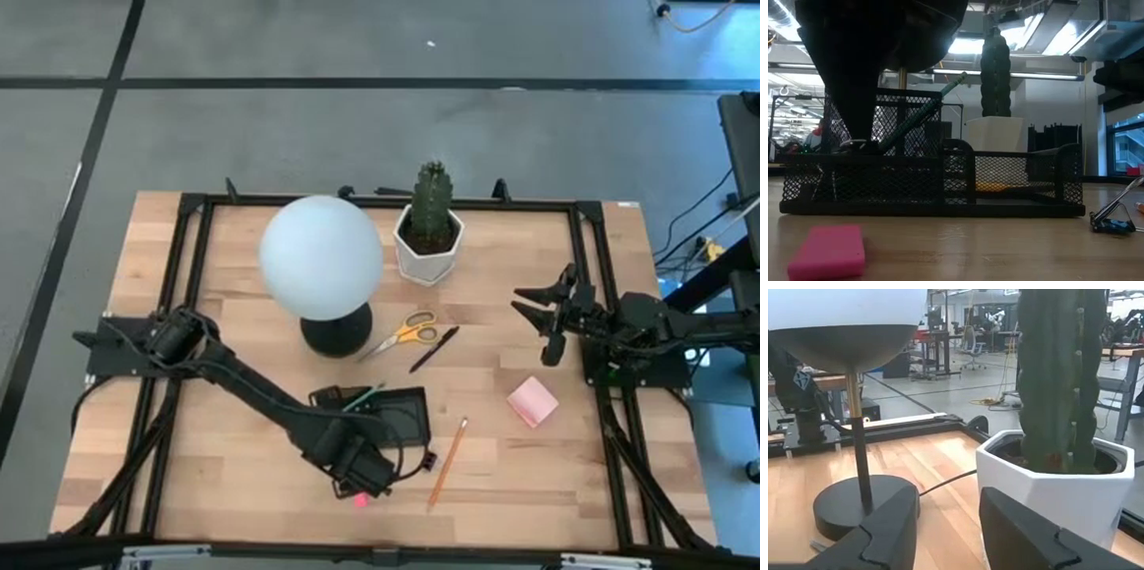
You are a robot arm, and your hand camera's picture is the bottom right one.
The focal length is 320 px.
**Question:** Operator check: the cactus at (1067, 374) left or right of TCP?
A: right B: left
**Answer:** A: right

**Question:** Along the approach vector, what's the offset from the TCP to the cactus at (1067, 374)?
A: 263 mm B: 168 mm
**Answer:** B: 168 mm

**Question:** Should the gripper go up or down in the onboard camera view so it's aimed squarely at the cactus at (1067, 374)?
A: up B: down
**Answer:** A: up

